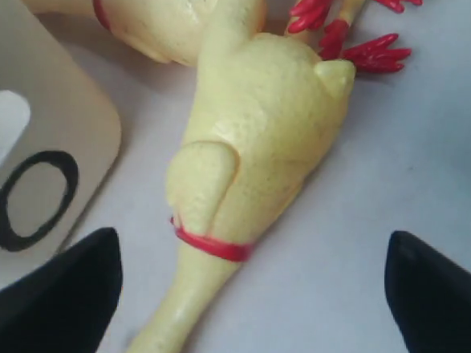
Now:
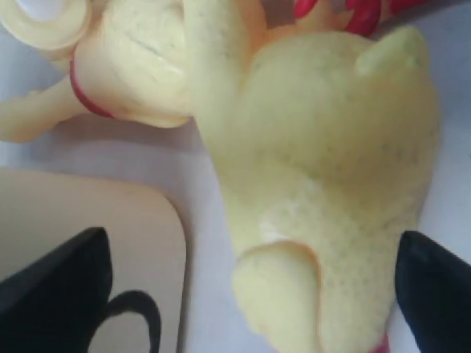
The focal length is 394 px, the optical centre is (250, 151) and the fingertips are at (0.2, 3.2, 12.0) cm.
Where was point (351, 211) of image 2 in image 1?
[273, 140]
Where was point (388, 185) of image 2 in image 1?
[299, 139]
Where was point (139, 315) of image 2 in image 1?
[63, 176]
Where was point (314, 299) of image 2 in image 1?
[225, 188]
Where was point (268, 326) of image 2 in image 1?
[185, 196]
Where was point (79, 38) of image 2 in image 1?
out of view
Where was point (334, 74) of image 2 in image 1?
[302, 62]
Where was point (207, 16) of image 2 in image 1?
out of view
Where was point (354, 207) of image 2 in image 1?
[276, 138]
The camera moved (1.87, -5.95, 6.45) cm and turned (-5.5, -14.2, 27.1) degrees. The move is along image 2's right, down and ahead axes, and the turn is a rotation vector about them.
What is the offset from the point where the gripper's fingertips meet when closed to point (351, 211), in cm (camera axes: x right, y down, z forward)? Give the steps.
In image 1: (273, 140)
Lens distortion: small
With the camera's turn undone = (273, 140) rotated by (5.5, 14.2, -27.1) degrees = (354, 68)
Disparity in y = 68 − 211 = -143 px
Pixels from centre = 68 − 151 = -83 px
Depth = (focal length × move down − pixels from centre × move ahead) / disparity = (394 × (-5.95) − (-83) × 6.45) / (-143) = (-2344.3 − (-535.35)) / (-143) = -1808.95 / (-143) = 12.7 cm
Right of the camera = (x − centre x) × depth / focal length = (351 − 250) × 12.7 / 394 = 3.3 cm
Down from the camera = (y − centre y) × depth / focal length = (211 − 151) × 12.7 / 394 = 1.9 cm
Offset = (right, down, depth) − fingertips = (3.3, 1.9, 12.7) − (0.2, 3.2, 12.0) = (3.1, -1.3, 0.7) cm
Is that point where the fingertips would close? maybe
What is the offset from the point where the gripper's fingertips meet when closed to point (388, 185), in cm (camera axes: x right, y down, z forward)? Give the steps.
In image 1: (299, 139)
Lens distortion: small
With the camera's turn undone = (299, 139) rotated by (5.5, 14.2, -27.1) degrees = (380, 54)
Disparity in y = 54 − 185 = -131 px
Pixels from centre = 54 − 151 = -97 px
Depth = (focal length × move down − pixels from centre × move ahead) / disparity = (394 × (-5.95) − (-97) × 6.45) / (-131) = (-2344.3 − (-625.65)) / (-131) = -1718.65 / (-131) = 13.1 cm
Right of the camera = (x − centre x) × depth / focal length = (388 − 250) × 13.1 / 394 = 4.6 cm
Down from the camera = (y − centre y) × depth / focal length = (185 − 151) × 13.1 / 394 = 1.1 cm
Offset = (right, down, depth) − fingertips = (4.6, 1.1, 13.1) − (0.2, 3.2, 12.0) = (4.4, -2.1, 1.1) cm
Is that point where the fingertips would close? no
